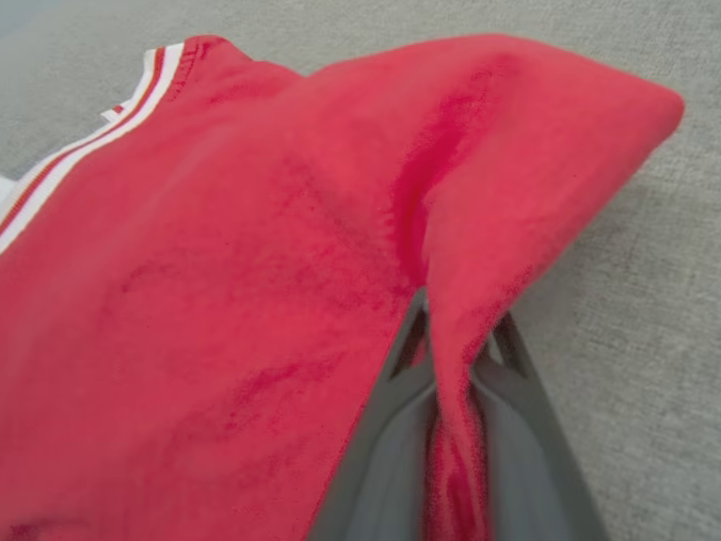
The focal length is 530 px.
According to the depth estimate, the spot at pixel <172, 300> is 14.2 cm from the camera.
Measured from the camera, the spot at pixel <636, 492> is 9.8 cm away.
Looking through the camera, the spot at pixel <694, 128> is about 14.1 cm away.
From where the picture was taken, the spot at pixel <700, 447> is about 9.7 cm away.
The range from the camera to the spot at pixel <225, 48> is 24.5 cm.
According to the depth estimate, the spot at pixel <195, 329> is 14.1 cm from the camera.
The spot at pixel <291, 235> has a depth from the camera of 13.6 cm.
